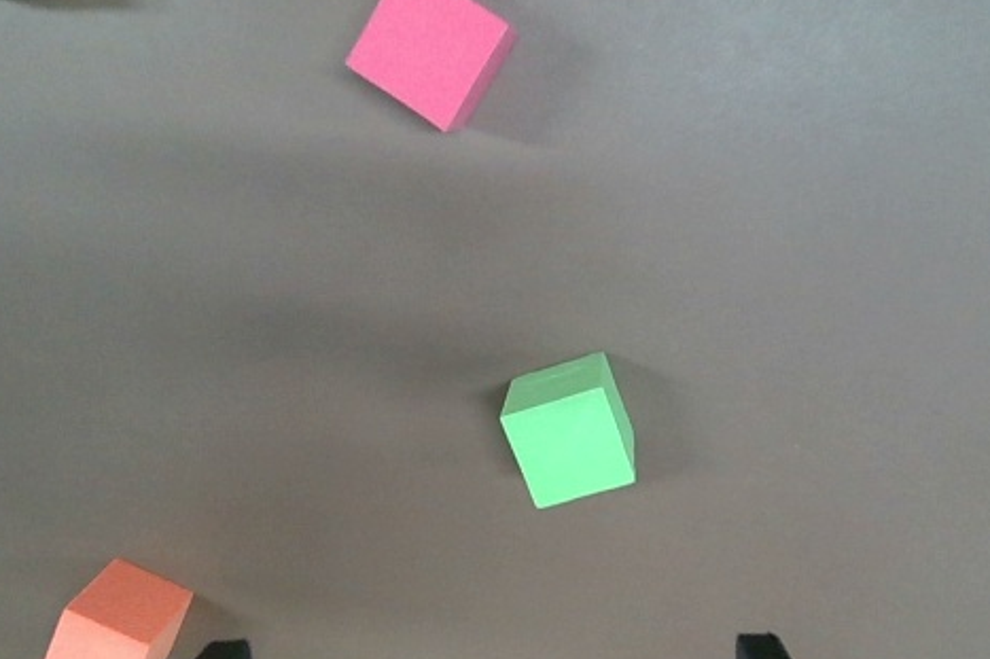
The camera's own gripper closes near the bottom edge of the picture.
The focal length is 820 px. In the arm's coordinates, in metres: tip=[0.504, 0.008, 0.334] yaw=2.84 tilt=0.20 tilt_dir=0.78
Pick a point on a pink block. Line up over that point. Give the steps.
Pink block: pixel (431, 47)
Going straight down, the gripper lands at: (581, 285)
Error right in the image: about -0.071 m
Error up in the image: about 0.131 m
Image right, in the arm's axes = (cos(yaw), sin(yaw)) = (cos(2.84), sin(2.84)) = (-0.955, 0.297)
Image up, in the arm's axes = (-sin(yaw), cos(yaw)) = (-0.297, -0.955)
Move = error right * image right + error up * image up = -0.071 * (-0.955, 0.297) + 0.131 * (-0.297, -0.955) = (0.029, -0.146) m
Goal = tip + move = (0.504, 0.008) + (0.029, -0.146) = (0.533, -0.138) m
Distance to move = sqrt(0.029^2 + (-0.146)^2) = 0.149 m
Lined up already (within 0.02 m)? 0.149 >= 0.02, so no
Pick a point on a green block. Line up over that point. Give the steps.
Green block: pixel (562, 418)
Going straight down, the gripper lands at: (581, 285)
Error right in the image: about -0.008 m
Error up in the image: about -0.060 m
Image right, in the arm's axes = (cos(yaw), sin(yaw)) = (cos(2.84), sin(2.84)) = (-0.955, 0.297)
Image up, in the arm's axes = (-sin(yaw), cos(yaw)) = (-0.297, -0.955)
Move = error right * image right + error up * image up = -0.008 * (-0.955, 0.297) + (-0.060) * (-0.297, -0.955) = (0.025, 0.055) m
Goal = tip + move = (0.504, 0.008) + (0.025, 0.055) = (0.529, 0.063) m
Distance to move = sqrt(0.025^2 + 0.055^2) = 0.060 m
Lined up already (within 0.02 m)? 0.060 >= 0.02, so no
